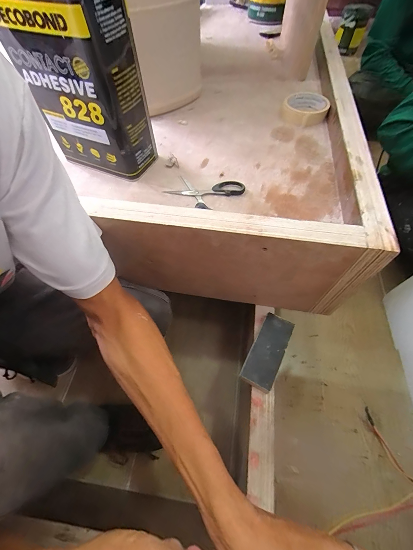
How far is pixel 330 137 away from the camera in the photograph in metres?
0.478

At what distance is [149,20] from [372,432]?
3.156ft

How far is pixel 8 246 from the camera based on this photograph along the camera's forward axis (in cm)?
23.1

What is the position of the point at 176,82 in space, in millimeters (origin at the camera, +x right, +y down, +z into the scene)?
(-68, -430, 535)

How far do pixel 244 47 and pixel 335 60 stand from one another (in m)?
0.339

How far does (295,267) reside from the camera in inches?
13.57

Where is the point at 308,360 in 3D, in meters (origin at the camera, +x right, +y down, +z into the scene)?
(0.260, 0.218, 0.608)

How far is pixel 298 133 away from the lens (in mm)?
501

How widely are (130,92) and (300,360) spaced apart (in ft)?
2.117

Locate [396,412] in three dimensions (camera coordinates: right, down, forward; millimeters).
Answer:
(429, 310, 543)

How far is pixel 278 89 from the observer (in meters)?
0.608

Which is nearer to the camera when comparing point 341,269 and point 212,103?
point 341,269

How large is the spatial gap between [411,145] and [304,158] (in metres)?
0.344

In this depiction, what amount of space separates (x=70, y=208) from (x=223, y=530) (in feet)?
1.037

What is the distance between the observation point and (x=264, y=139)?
0.481 meters

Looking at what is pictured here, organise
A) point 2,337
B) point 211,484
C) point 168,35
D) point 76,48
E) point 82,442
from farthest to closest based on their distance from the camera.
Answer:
point 168,35, point 2,337, point 82,442, point 76,48, point 211,484

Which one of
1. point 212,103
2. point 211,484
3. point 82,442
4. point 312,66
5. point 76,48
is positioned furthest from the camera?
point 312,66

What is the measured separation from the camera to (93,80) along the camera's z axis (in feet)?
0.990

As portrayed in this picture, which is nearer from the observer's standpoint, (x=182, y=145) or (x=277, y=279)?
(x=277, y=279)

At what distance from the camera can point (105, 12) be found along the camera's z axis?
0.268m

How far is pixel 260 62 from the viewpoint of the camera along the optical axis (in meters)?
0.713

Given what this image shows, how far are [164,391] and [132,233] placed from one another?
21.3cm

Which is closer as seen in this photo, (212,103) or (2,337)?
(2,337)
